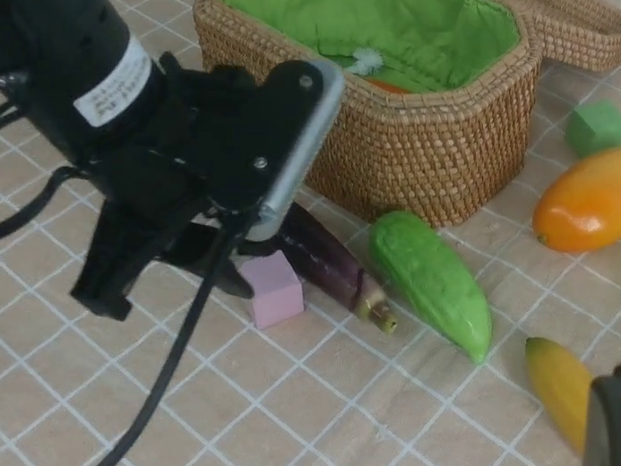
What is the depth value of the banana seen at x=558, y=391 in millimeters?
489 mm from the camera.

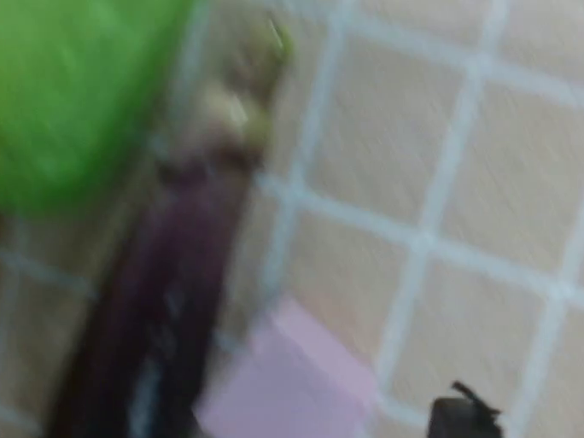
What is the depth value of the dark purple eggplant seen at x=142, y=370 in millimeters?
192 mm from the camera.

